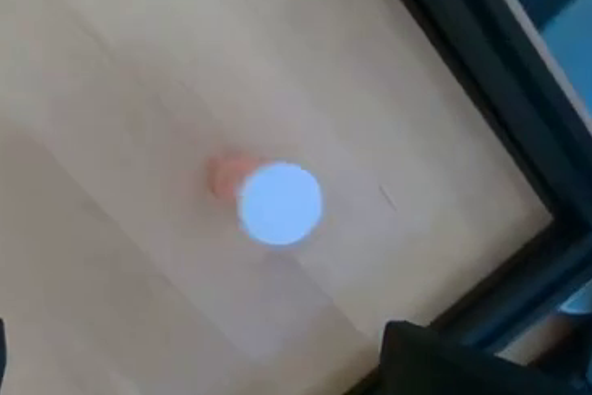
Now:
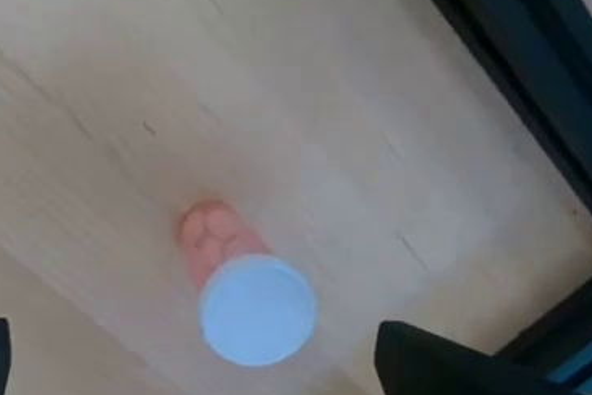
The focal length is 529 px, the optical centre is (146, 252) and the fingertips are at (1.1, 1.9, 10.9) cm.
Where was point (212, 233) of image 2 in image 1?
[239, 172]
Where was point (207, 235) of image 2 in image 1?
[235, 175]
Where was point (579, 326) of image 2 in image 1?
[522, 272]
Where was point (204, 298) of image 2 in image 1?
[239, 197]
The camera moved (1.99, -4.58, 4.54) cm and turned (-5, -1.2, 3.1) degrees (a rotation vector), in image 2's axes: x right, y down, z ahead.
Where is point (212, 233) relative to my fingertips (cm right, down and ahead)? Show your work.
Same point in image 1: (239, 172)
Lens distortion: small
Without the rotation = (239, 172) rotated by (5, 1.2, -3.1) degrees = (246, 118)
Disparity in y = 118 - 233 = -115 px
Pixels from centre = 118 - 252 = -134 px
Depth = (focal length × move down - pixels from centre × move ahead) / disparity = (529 × (-4.58) - (-134) × 4.54) / (-115) = (-2422.82 - (-608.36)) / (-115) = -1814.46 / (-115) = 15.8 cm
Right of the camera = (x - centre x) × depth / focal length = (212 - 146) × 15.8 / 529 = 2.0 cm
Down from the camera = (y - centre y) × depth / focal length = (233 - 252) × 15.8 / 529 = -0.6 cm
From the fingertips = (right, down, depth) - fingertips = (2.0, -0.6, 15.8) - (1.1, 1.9, 10.9) = (0.9, -2.5, 4.9) cm
Is that point where the fingertips would close? no
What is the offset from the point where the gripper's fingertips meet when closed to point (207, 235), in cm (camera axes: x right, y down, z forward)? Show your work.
Same point in image 1: (235, 175)
Lens distortion: small
Without the rotation = (235, 175) rotated by (5, 1.2, -3.1) degrees = (242, 122)
Disparity in y = 122 - 235 = -113 px
Pixels from centre = 122 - 252 = -130 px
Depth = (focal length × move down - pixels from centre × move ahead) / disparity = (529 × (-4.58) - (-130) × 4.54) / (-113) = (-2422.82 - (-590.2)) / (-113) = -1832.62 / (-113) = 16.2 cm
Right of the camera = (x - centre x) × depth / focal length = (207 - 146) × 16.2 / 529 = 1.9 cm
Down from the camera = (y - centre y) × depth / focal length = (235 - 252) × 16.2 / 529 = -0.5 cm
From the fingertips = (right, down, depth) - fingertips = (1.9, -0.5, 16.2) - (1.1, 1.9, 10.9) = (0.8, -2.4, 5.3) cm
Is that point where the fingertips would close? no
